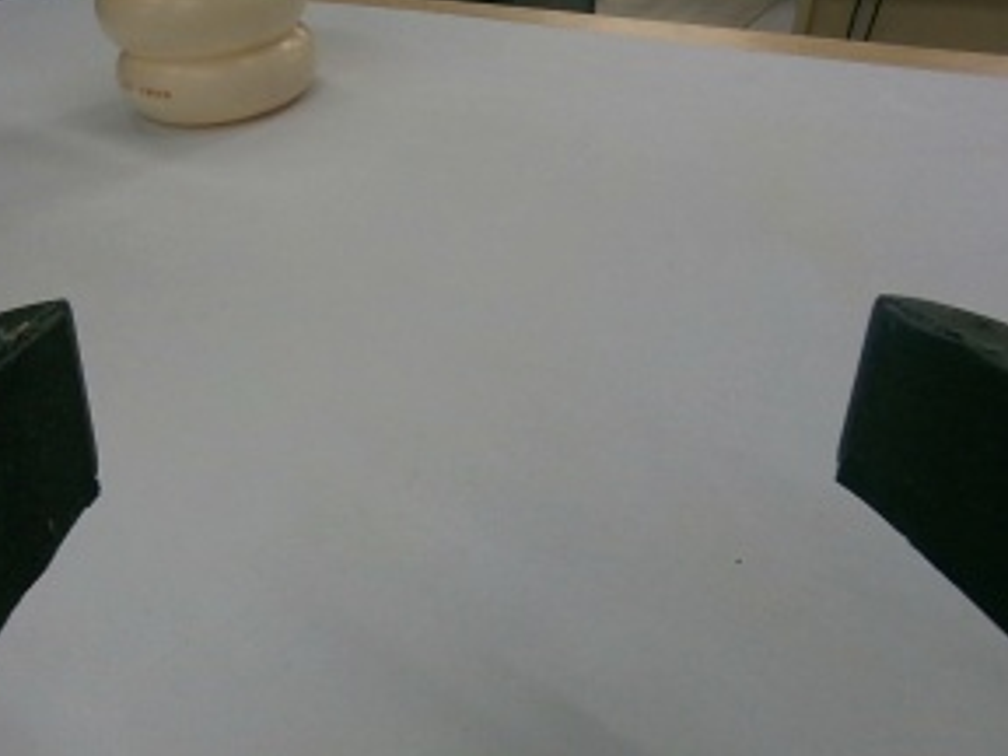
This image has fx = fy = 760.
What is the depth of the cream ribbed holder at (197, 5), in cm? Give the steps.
Actual size ≈ 9.1 cm
Edges: (103, 22), (299, 22)
Apparent size = 299 - 103 = 196 px
Distance from the camera = focal length · actual size / apparent size = 760 · 9.1 / 196 = 35.3 cm
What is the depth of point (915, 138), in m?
0.30
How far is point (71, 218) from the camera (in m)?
0.31
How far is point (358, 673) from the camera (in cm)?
14.5
